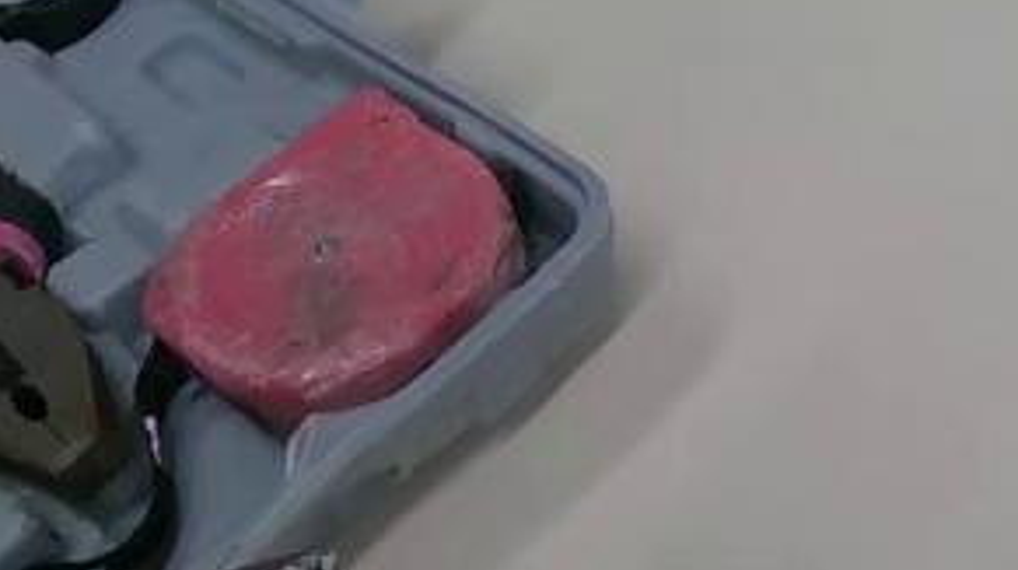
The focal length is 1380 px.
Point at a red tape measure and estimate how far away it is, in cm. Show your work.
Location: (327, 257)
Endpoints: (210, 387), (466, 149)
Size in pixels = √((466 - 210)² + (387 - 149)²) = 350 px
Real size ≈ 5.7 cm
Depth = focal length · real size / size in pixels = 1380 · 5.7 / 350 = 22.5 cm
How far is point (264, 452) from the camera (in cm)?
21.7
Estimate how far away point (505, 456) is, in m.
0.214
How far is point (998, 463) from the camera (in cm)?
19.7
